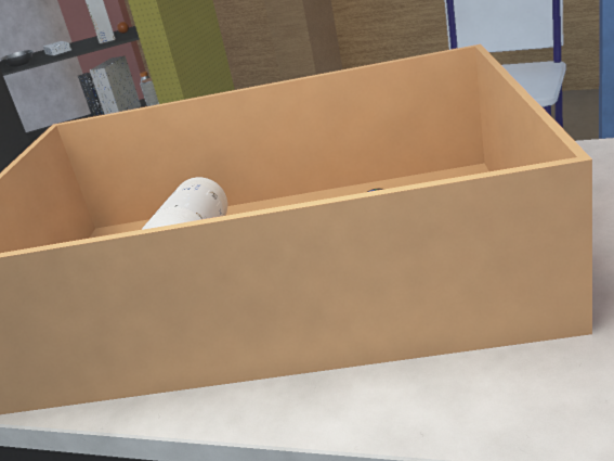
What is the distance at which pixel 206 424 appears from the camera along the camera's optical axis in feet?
1.925

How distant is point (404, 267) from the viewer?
1.854 ft

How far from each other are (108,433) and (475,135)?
2.001ft

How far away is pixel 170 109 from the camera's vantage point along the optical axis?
90.8 centimetres

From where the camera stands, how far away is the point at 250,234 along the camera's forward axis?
553mm

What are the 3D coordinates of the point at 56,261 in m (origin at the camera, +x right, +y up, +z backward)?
(-0.216, -0.027, -0.568)

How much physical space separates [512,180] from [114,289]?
13.74 inches

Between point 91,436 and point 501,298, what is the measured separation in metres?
0.390

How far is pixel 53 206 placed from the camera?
87.8 centimetres

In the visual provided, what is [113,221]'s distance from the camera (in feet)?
3.258

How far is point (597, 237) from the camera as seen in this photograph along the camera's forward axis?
72.8 cm

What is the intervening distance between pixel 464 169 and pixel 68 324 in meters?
0.576

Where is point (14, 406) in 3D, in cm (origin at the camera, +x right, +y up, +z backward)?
(-28.6, -17.2, -64.8)

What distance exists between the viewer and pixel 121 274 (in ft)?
1.882

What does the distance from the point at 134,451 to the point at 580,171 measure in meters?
0.452

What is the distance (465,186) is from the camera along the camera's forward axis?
0.528 metres

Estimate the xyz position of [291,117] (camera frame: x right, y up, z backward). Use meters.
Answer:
(-0.021, 0.156, -0.911)
